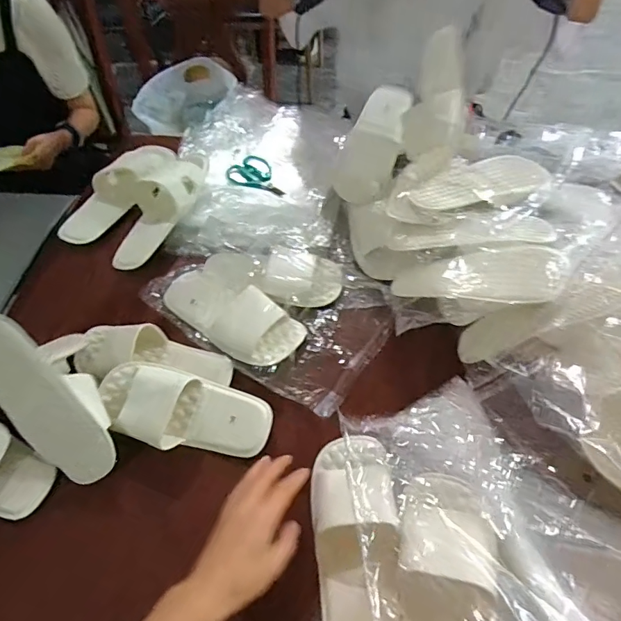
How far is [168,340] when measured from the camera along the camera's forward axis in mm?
673

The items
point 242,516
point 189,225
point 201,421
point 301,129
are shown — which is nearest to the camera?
point 242,516

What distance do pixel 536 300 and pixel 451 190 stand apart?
241 mm

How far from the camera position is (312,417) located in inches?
23.46

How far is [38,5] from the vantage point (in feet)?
3.19

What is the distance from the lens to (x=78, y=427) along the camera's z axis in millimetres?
550

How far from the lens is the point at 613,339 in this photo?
1.642 ft

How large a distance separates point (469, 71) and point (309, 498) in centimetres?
90.2

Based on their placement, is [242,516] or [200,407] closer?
[242,516]

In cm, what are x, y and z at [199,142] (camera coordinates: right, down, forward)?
(-23.3, -35.2, 94.0)

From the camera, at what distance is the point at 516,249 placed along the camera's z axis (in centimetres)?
60.0

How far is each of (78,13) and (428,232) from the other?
118.4 cm

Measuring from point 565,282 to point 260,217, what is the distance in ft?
1.52

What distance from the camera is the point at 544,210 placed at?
0.68 m

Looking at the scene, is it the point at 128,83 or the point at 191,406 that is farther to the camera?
the point at 128,83

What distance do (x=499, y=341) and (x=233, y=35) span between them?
1.11 m

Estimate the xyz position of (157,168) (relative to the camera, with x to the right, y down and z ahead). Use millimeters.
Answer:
(-304, -282, 892)

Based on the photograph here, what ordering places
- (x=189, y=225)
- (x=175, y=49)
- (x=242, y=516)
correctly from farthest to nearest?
1. (x=175, y=49)
2. (x=189, y=225)
3. (x=242, y=516)

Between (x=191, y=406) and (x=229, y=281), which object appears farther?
(x=229, y=281)

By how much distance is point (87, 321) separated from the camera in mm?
762

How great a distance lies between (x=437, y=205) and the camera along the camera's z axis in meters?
0.68

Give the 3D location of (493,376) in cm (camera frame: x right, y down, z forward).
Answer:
(21.4, 7.7, 52.6)

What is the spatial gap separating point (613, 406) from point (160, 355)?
572 millimetres
